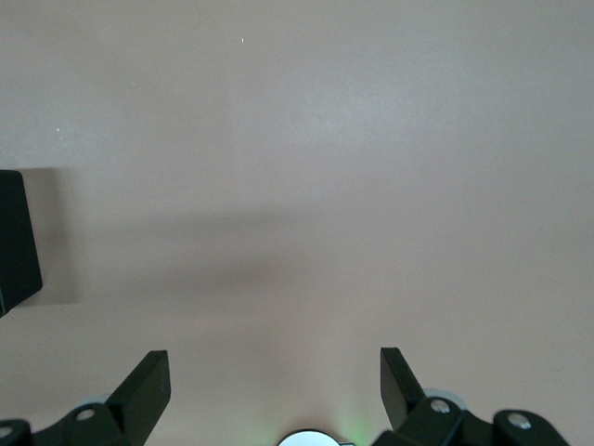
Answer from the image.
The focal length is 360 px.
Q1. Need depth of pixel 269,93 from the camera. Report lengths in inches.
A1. Around 23.8 in.

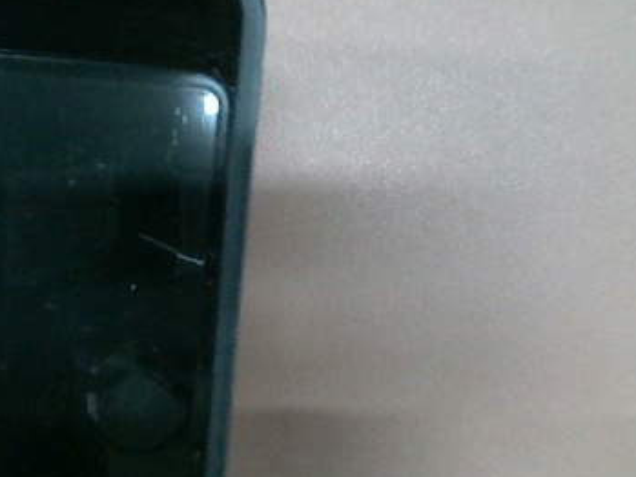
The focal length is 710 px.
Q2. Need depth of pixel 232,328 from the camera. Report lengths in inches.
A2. Around 4.8 in.

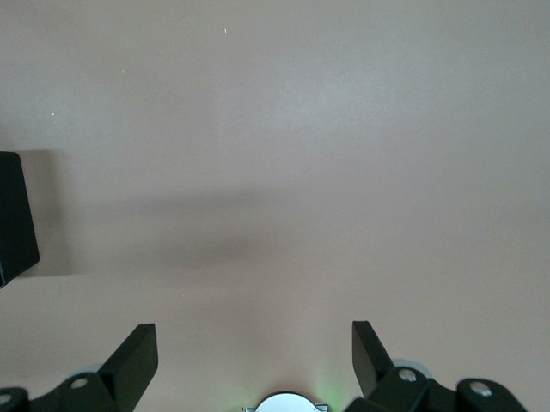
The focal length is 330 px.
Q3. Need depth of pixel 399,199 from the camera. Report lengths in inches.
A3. Around 25.2 in.

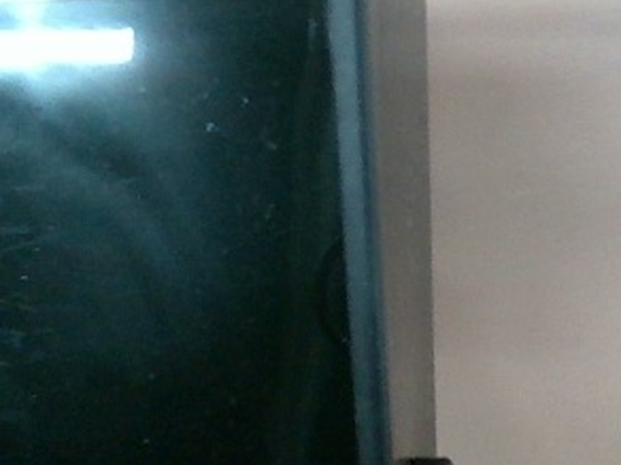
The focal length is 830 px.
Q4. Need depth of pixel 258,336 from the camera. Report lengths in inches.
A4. Around 8.7 in.

